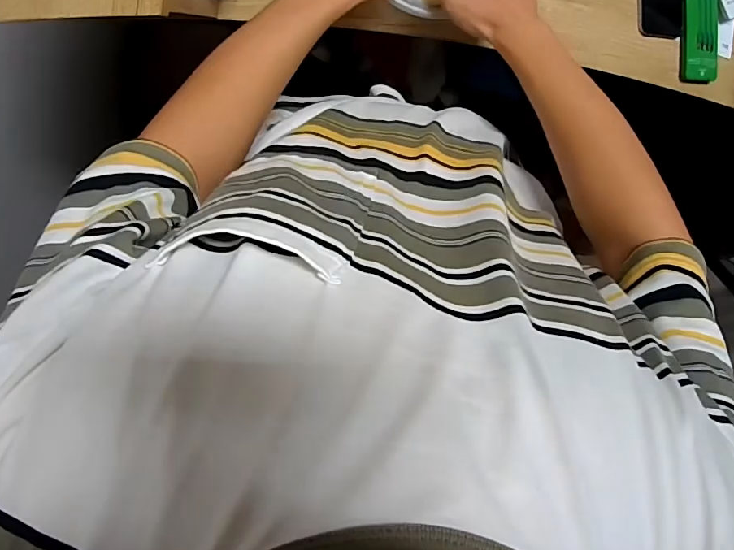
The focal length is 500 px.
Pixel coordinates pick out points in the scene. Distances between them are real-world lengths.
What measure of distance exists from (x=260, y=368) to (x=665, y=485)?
0.181 meters

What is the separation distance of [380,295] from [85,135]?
40.04 inches

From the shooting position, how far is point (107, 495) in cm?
15.0

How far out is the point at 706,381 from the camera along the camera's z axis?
250mm

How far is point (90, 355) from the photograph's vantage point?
18.4 centimetres

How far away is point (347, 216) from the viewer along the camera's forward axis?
261mm

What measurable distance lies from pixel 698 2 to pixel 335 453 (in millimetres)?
740

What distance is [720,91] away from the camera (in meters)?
0.597

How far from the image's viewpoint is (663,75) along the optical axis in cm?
57.7

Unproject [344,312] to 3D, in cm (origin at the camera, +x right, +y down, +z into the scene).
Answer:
(-0.9, 1.6, 20.6)

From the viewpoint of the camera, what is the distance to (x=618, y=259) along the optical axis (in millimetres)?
373

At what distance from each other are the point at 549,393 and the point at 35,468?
0.209 m

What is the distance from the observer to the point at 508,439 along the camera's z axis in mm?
177

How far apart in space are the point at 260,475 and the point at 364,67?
3.564ft

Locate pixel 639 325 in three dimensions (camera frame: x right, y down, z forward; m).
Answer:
(0.175, 0.037, 0.288)

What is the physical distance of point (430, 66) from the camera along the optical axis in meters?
1.178

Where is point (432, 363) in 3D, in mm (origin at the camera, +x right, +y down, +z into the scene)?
(26, 36, 198)
